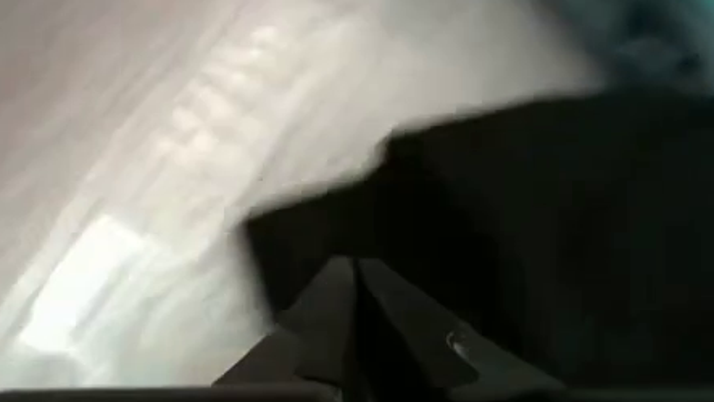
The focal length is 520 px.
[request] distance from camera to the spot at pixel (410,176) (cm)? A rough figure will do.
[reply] 18 centimetres.
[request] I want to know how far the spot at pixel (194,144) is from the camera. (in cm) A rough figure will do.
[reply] 16 centimetres.
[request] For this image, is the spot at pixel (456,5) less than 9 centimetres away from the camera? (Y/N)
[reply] N.
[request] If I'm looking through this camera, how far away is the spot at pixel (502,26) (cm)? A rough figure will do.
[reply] 22 centimetres.
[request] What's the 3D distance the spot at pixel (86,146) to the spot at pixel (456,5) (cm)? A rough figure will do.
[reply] 15 centimetres.
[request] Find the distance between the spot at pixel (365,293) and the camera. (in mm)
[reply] 88 millimetres.
